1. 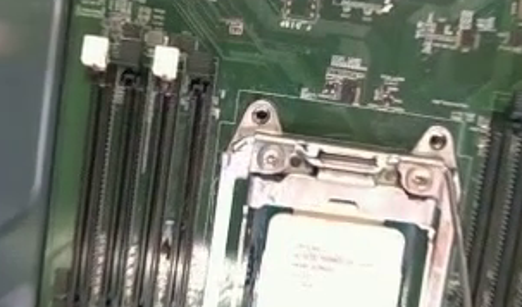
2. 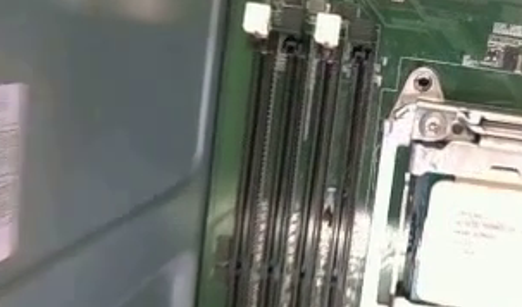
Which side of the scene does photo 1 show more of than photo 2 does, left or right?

right

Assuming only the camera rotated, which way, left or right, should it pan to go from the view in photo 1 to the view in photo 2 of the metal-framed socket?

left

